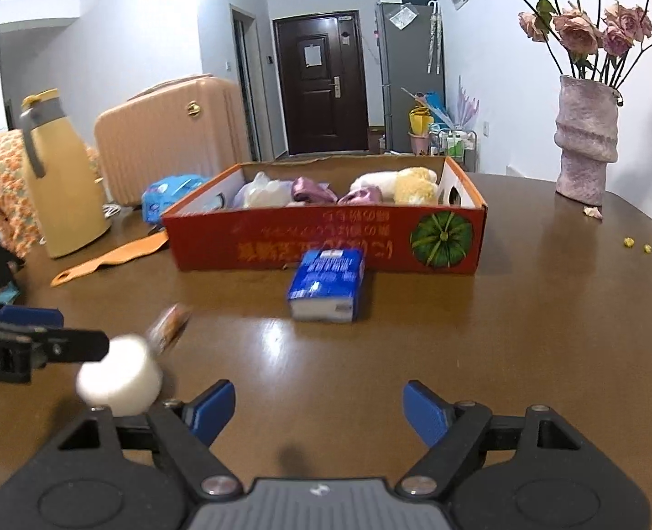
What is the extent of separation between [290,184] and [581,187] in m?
0.51

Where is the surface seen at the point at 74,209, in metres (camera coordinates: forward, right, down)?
(0.459, -0.427, -0.110)

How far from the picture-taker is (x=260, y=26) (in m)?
3.43

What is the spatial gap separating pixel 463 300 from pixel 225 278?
226 millimetres

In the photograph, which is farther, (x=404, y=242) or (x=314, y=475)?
(x=404, y=242)

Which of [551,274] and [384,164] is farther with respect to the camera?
[384,164]

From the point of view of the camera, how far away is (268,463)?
0.15 metres

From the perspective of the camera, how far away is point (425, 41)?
2.34 metres

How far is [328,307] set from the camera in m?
0.25

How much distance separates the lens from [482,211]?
265mm

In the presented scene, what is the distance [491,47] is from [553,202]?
1.40m

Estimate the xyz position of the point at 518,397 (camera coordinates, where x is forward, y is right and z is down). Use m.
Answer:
(0.174, 0.121, 0.078)

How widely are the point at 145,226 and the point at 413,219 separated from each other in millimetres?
451

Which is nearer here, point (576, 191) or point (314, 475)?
point (314, 475)

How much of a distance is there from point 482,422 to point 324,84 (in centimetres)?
474.4

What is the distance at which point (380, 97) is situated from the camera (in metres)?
4.11

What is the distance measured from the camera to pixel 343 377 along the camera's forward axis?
8.14 inches

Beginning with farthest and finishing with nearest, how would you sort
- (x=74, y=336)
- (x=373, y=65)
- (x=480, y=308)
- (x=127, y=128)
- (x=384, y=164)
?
(x=373, y=65) → (x=127, y=128) → (x=384, y=164) → (x=480, y=308) → (x=74, y=336)

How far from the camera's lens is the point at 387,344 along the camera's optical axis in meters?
0.23

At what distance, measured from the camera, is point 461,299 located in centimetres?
26.8

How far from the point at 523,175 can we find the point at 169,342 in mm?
1400

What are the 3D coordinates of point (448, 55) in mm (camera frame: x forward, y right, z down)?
(2222, 966, -1710)

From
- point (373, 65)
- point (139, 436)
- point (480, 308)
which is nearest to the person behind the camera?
point (139, 436)
